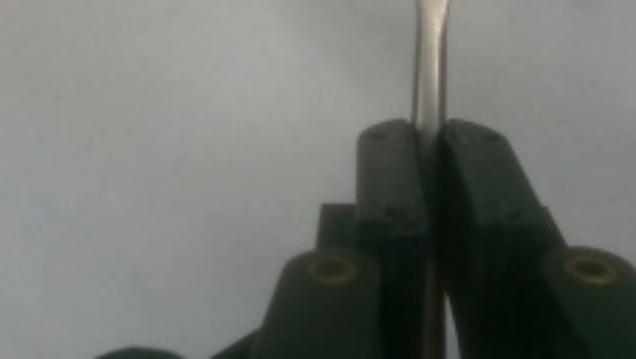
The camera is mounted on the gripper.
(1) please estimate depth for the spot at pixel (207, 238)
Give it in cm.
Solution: 16.5
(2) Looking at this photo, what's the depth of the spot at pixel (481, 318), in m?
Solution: 0.074
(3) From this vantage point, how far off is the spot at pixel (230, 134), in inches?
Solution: 6.5
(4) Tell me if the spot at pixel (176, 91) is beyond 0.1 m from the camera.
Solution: Yes
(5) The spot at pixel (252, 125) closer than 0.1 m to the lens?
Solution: No
